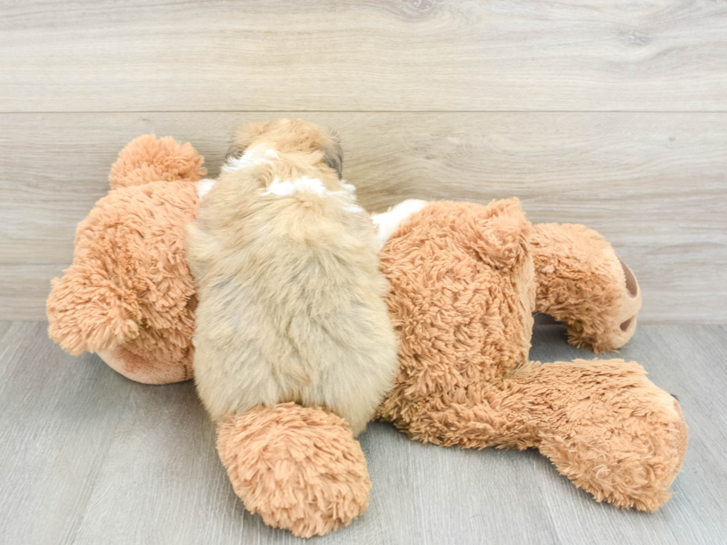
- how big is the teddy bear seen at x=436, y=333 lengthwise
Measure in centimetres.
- End to end, the teddy bear seen at x=436, y=333 spans about 47.5 centimetres.
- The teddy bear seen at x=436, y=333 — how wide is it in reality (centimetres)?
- Side to side, the width of the teddy bear seen at x=436, y=333 is about 24.9 centimetres.
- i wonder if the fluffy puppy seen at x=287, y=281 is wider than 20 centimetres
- No.
